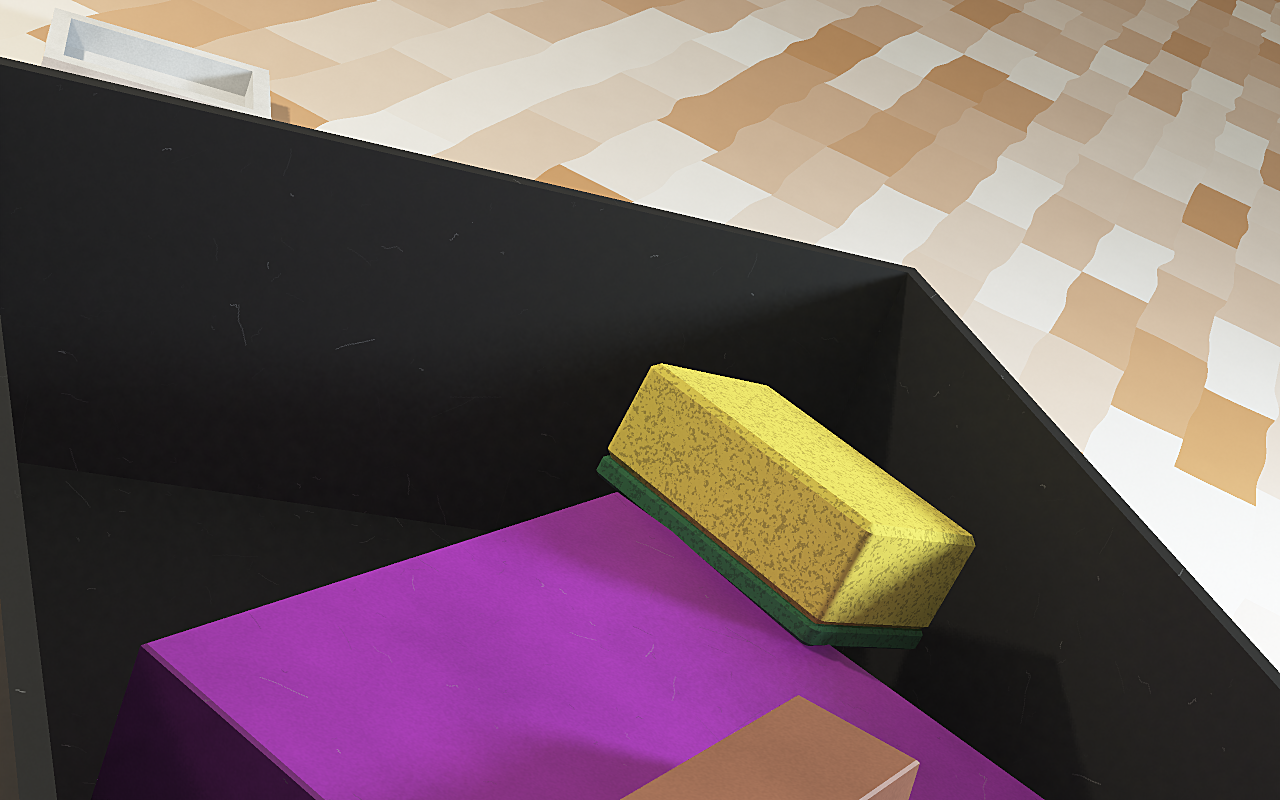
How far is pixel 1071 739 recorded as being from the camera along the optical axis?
543 mm

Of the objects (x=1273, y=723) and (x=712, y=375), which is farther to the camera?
(x=712, y=375)

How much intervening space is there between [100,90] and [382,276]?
9.8 centimetres

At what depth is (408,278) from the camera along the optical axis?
1.954ft

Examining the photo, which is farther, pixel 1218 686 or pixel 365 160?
pixel 365 160

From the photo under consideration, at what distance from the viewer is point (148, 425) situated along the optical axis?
1.949 feet

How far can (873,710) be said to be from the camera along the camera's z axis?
1.645ft

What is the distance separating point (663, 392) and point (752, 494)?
41 millimetres

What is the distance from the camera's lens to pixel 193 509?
0.599m

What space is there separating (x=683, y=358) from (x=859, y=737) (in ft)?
0.737

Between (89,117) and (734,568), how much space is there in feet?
0.678

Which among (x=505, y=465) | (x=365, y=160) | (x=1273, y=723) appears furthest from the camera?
(x=505, y=465)

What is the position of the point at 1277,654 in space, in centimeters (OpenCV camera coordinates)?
(24.9, 9.9, 80.0)

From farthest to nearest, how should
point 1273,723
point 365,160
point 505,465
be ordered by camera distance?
point 505,465
point 365,160
point 1273,723

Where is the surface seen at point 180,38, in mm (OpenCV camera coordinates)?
(-214, -168, 954)

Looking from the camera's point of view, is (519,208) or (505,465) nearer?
(519,208)

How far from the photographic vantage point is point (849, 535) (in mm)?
511

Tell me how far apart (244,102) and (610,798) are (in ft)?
1.794

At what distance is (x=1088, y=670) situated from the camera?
54.2 centimetres

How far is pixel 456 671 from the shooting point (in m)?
0.450

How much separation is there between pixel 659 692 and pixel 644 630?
0.082ft

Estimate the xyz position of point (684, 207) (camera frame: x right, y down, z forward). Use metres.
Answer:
(0.022, -0.095, 1.008)

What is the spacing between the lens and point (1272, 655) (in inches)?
31.41
